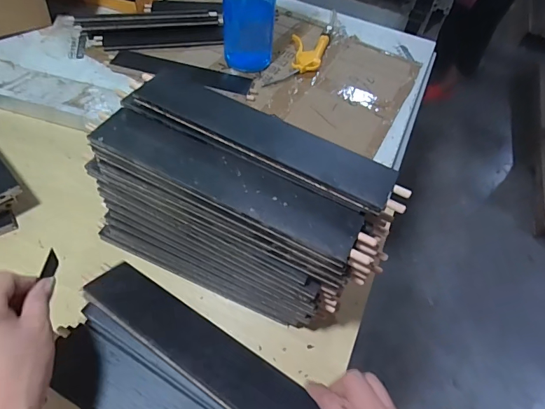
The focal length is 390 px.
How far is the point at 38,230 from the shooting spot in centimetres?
56.0

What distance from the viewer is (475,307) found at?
4.889 feet

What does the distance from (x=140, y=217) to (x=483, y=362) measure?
4.551 ft

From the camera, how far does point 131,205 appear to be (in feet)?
1.523

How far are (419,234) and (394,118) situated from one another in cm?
88.6

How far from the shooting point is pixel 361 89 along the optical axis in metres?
0.828

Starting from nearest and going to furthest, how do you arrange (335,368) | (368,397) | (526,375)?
1. (368,397)
2. (335,368)
3. (526,375)

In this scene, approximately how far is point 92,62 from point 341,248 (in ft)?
2.336

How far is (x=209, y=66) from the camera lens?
0.819 meters

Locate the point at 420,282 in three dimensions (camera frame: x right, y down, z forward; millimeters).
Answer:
(558, 294, 1475)

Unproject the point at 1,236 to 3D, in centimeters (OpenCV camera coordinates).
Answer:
(-37.5, 4.4, 54.2)

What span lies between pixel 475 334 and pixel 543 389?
0.259 metres

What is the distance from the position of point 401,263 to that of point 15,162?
1.269 m

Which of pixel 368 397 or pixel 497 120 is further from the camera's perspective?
pixel 497 120

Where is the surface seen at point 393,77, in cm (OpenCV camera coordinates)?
(26.3, -27.7, 85.2)

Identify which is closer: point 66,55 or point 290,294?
point 290,294

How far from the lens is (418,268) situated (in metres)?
1.502

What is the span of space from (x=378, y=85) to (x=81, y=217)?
63.2 centimetres

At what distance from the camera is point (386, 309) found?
4.395 ft

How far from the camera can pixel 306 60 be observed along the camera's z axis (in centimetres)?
83.6

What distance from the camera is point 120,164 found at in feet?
1.319

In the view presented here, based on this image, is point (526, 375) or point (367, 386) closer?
point (367, 386)

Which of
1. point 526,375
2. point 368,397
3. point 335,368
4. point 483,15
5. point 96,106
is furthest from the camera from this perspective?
point 483,15
